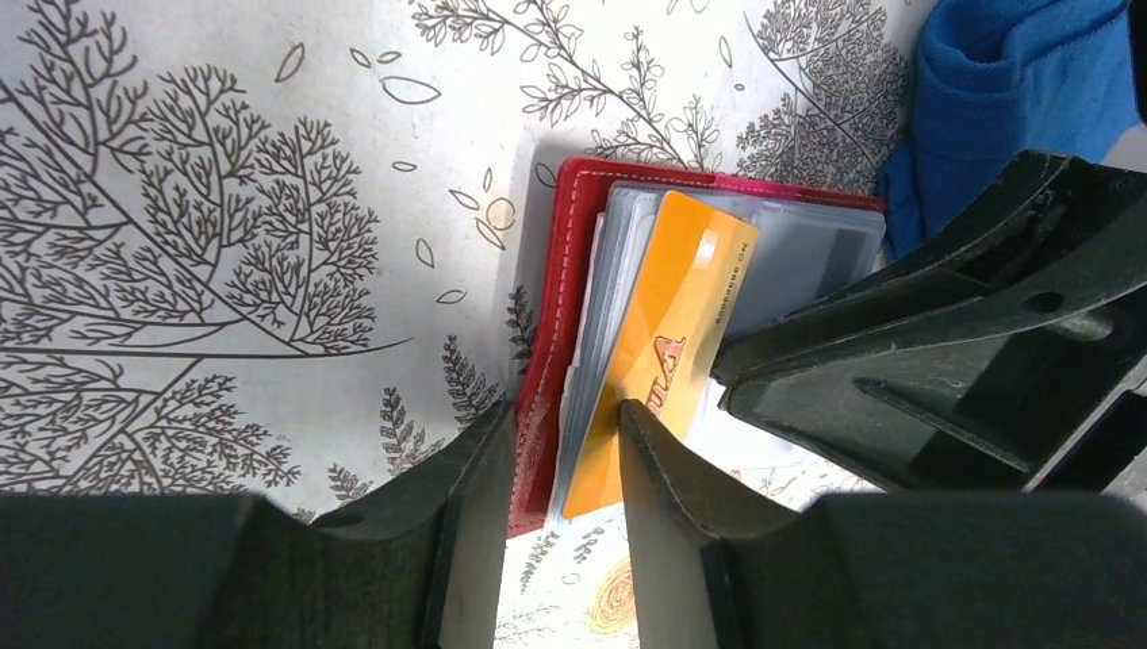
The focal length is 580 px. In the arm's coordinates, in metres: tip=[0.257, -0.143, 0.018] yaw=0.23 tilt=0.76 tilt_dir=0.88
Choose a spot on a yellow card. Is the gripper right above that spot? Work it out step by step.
Yellow card: at (676, 311)
Spot straight below the gripper: (567, 403)
Error right in the image ≈ 0.031 m
Error up in the image ≈ 0.019 m
Image right, in the arm's axes = (cos(yaw), sin(yaw)) = (cos(0.23), sin(0.23)) = (0.974, 0.228)
Image up, in the arm's axes = (-sin(yaw), cos(yaw)) = (-0.228, 0.974)
Move = error right × image right + error up × image up = 0.031 × (0.974, 0.228) + 0.019 × (-0.228, 0.974) = (0.026, 0.026) m
Goal = tip + move = (0.257, -0.143) + (0.026, 0.026) = (0.283, -0.117) m
Length of the move = √(0.026² + 0.026²) = 0.037 m
Lined up (within 0.02 m)? 0.037 ≥ 0.02, so no
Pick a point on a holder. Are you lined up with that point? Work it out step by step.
Holder: at (575, 257)
Spot straight below the gripper: (567, 403)
Error right in the image ≈ 0.005 m
Error up in the image ≈ 0.038 m
Image right, in the arm's axes = (cos(yaw), sin(yaw)) = (cos(0.23), sin(0.23)) = (0.974, 0.228)
Image up, in the arm's axes = (-sin(yaw), cos(yaw)) = (-0.228, 0.974)
Move = error right × image right + error up × image up = 0.005 × (0.974, 0.228) + 0.038 × (-0.228, 0.974) = (-0.004, 0.038) m
Goal = tip + move = (0.257, -0.143) + (-0.004, 0.038) = (0.253, -0.105) m
Length of the move = √((-0.004)² + 0.038²) = 0.038 m
Lined up (within 0.02 m)? 0.038 ≥ 0.02, so no
